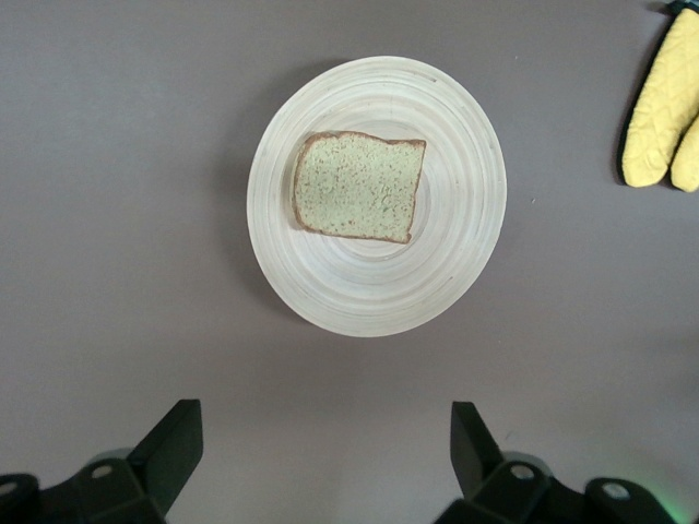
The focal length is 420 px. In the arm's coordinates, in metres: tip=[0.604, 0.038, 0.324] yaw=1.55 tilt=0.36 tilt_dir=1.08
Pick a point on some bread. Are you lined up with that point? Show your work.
Bread: at (355, 179)
Spot straight below the gripper: (249, 255)
Gap right in the picture ≈ 0.109 m
Gap up in the picture ≈ 0.080 m
Picture right, in the arm's axes = (cos(yaw), sin(yaw)) = (cos(1.55), sin(1.55)) = (0.021, 1.000)
Picture up, in the arm's axes = (-sin(yaw), cos(yaw)) = (-1.000, 0.021)
Move = gap right × picture right + gap up × picture up = 0.109 × (0.021, 1.000) + 0.080 × (-1.000, 0.021) = (-0.078, 0.111) m
New position = tip + move = (0.604, 0.038) + (-0.078, 0.111) = (0.526, 0.149) m
Distance to move = √((-0.078)² + 0.111²) = 0.136 m
Lined up (within 0.02 m)? 0.136 ≥ 0.02, so no
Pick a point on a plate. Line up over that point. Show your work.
Plate: at (357, 288)
Spot straight below the gripper: (249, 255)
Gap right in the picture ≈ 0.118 m
Gap up in the picture ≈ -0.046 m
Picture right, in the arm's axes = (cos(yaw), sin(yaw)) = (cos(1.55), sin(1.55)) = (0.021, 1.000)
Picture up, in the arm's axes = (-sin(yaw), cos(yaw)) = (-1.000, 0.021)
Move = gap right × picture right + gap up × picture up = 0.118 × (0.021, 1.000) + (-0.046) × (-1.000, 0.021) = (0.048, 0.117) m
New position = tip + move = (0.604, 0.038) + (0.048, 0.117) = (0.652, 0.155) m
Distance to move = √(0.048² + 0.117²) = 0.126 m
Lined up to begin with (within 0.02 m)? 0.126 ≥ 0.02, so no
